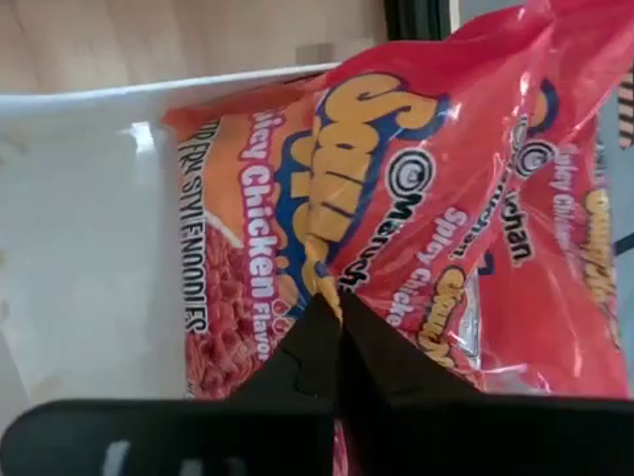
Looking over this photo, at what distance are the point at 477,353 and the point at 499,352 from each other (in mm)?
11

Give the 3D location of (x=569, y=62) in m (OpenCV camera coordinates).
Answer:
(0.064, -0.045, 0.113)

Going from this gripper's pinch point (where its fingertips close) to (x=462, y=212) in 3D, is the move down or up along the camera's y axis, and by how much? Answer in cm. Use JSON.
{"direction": "up", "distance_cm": 2.6}

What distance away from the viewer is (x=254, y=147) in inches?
4.56

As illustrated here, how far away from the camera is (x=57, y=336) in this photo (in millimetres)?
154

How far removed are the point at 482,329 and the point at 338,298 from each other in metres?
0.062

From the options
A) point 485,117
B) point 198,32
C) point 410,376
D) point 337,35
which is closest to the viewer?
point 410,376

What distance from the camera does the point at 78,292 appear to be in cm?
15.4

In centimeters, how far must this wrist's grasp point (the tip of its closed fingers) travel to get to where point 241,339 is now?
2.5

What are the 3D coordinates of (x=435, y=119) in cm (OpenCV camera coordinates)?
(2.7, -2.7, 10.1)

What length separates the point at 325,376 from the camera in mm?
65

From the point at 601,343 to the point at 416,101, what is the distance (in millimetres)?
97

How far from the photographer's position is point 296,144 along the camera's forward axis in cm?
11.2

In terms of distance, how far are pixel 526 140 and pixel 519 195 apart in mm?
18

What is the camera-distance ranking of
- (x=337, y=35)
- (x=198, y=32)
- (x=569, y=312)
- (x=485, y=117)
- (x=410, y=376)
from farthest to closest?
(x=337, y=35) → (x=198, y=32) → (x=569, y=312) → (x=485, y=117) → (x=410, y=376)

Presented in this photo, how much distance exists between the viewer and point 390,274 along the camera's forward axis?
4.22 inches

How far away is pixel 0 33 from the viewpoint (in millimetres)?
133

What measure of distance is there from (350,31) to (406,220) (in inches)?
4.94

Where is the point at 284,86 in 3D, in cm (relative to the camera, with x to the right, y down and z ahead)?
(-0.9, -4.3, 12.2)

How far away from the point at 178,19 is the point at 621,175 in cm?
191.8

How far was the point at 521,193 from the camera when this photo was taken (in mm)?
133

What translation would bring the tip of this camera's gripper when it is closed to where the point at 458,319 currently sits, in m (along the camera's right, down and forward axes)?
(0.034, 0.003, 0.009)

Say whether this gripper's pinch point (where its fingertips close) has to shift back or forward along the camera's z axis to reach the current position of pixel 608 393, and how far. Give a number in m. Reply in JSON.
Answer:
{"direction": "forward", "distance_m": 0.026}

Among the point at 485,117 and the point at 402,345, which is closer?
the point at 402,345

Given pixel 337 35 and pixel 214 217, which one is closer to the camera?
pixel 214 217

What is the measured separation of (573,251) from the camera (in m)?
0.135
